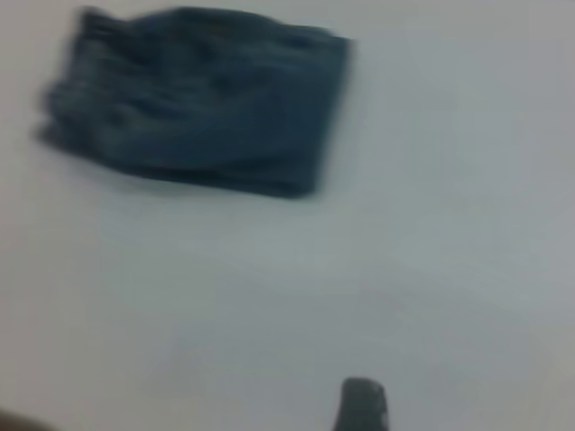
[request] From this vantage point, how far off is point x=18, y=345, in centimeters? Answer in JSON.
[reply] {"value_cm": 51.2}
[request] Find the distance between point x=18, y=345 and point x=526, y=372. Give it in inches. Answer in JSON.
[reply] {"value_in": 14.5}
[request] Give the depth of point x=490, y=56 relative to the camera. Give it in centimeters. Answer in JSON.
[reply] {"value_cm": 65.6}
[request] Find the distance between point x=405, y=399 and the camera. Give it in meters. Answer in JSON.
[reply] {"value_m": 0.462}
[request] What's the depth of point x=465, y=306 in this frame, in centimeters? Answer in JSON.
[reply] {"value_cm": 50.1}
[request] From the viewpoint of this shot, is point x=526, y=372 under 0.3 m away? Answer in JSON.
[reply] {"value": false}
